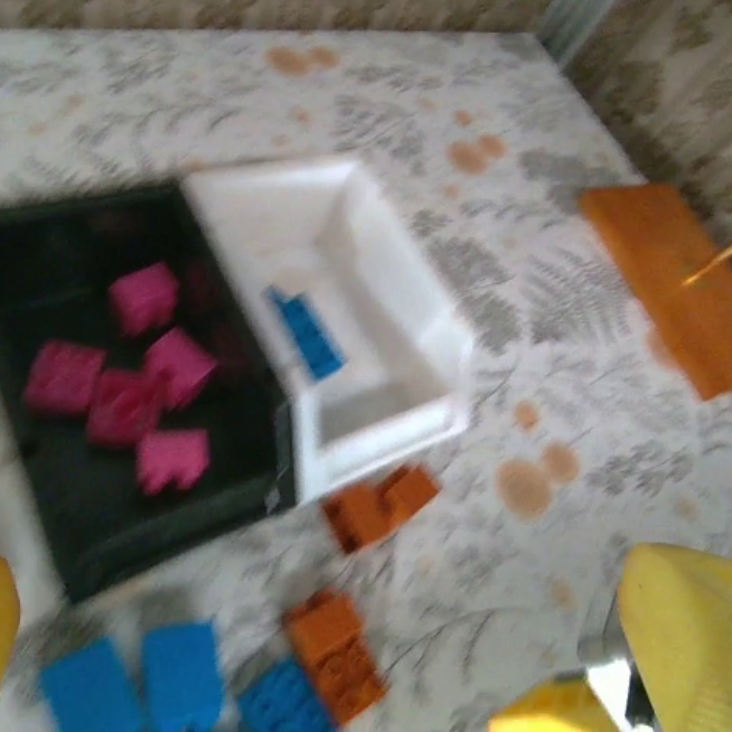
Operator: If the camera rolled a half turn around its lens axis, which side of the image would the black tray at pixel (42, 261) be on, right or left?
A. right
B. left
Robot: A
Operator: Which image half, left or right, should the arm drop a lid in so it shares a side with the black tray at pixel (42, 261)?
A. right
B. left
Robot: B
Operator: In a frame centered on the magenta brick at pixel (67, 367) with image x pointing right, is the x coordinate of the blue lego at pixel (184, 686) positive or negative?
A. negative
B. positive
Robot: B
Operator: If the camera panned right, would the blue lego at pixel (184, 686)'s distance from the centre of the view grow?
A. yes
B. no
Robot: A
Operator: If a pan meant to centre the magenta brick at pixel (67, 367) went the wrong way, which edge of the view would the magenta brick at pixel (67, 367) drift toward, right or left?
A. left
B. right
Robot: A
